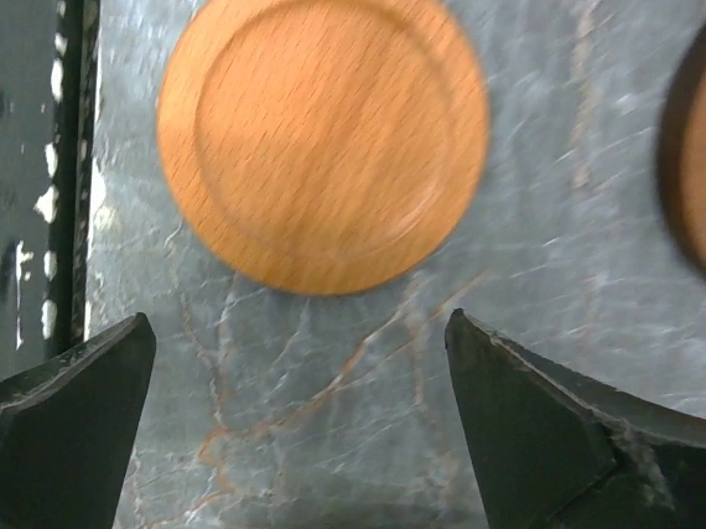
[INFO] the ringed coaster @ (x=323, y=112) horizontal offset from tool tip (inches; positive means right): +0.3
